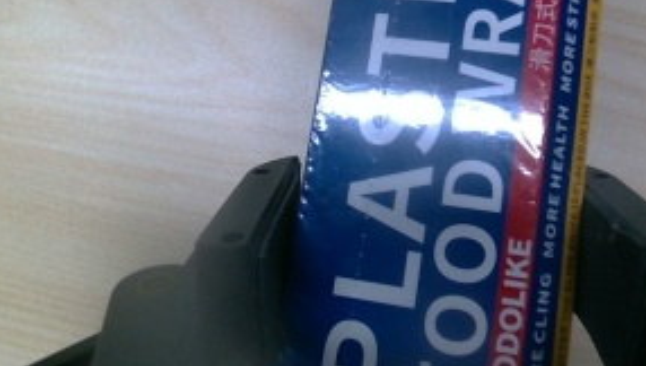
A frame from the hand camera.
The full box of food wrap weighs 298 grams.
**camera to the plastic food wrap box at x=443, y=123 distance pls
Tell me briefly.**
In camera coordinates, the plastic food wrap box at x=443, y=123 has a depth of 77 mm.

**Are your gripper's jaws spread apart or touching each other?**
The jaws are spread apart, with an object between them.

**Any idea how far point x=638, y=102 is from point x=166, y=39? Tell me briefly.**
The straight-line distance between point x=638, y=102 and point x=166, y=39 is 137 mm.

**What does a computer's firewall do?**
A firewall monitors network traffic and blocks connections that its rules do not allow.

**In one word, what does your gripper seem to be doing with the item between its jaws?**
Grasping

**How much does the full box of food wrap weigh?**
The full box of food wrap weighs 298 grams.

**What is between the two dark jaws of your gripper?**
A blue box of plastic food wrap is between the jaws.

